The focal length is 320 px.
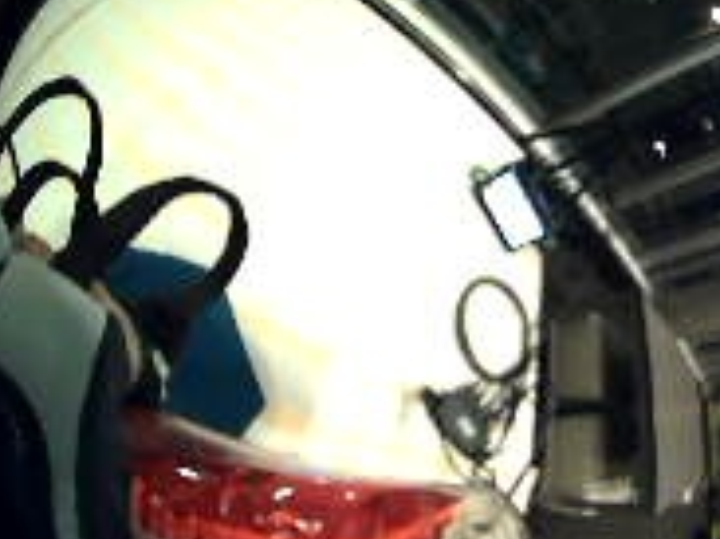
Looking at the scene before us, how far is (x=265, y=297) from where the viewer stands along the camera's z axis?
0.967 feet

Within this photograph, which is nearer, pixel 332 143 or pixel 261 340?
pixel 261 340

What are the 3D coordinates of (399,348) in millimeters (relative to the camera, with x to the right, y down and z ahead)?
(40, 85, 342)

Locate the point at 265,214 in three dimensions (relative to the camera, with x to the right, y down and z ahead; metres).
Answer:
(-0.096, -0.053, 0.317)

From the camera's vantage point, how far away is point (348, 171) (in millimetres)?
387

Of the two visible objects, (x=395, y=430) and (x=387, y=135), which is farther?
(x=387, y=135)

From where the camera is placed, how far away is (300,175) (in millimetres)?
351

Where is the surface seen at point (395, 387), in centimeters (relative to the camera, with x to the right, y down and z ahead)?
(3.2, 12.3, 32.4)

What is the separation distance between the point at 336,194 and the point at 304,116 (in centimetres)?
11.5

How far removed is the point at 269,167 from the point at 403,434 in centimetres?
31.0

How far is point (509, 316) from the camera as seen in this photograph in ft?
1.43

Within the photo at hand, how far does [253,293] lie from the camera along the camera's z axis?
29.1 cm

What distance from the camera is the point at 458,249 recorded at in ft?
1.42

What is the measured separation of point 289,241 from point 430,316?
0.18 m

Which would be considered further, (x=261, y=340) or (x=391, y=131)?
(x=391, y=131)

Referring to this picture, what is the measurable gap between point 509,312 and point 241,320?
0.36m

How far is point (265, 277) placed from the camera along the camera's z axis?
0.30 m

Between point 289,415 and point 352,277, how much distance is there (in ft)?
0.50

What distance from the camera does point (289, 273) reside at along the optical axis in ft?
1.03

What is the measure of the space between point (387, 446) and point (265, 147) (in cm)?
33.4

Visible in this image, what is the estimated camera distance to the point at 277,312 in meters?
0.30
